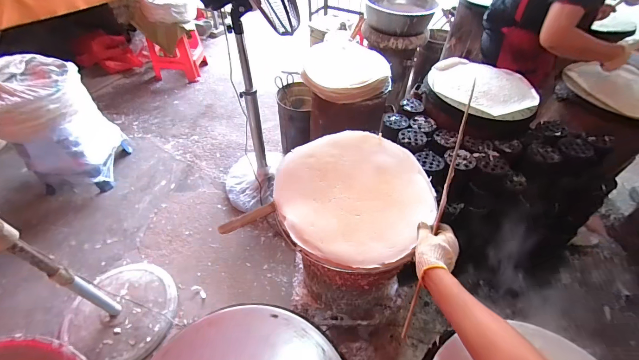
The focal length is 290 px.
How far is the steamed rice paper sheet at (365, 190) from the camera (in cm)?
69.0
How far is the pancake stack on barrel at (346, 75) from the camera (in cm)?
134.6
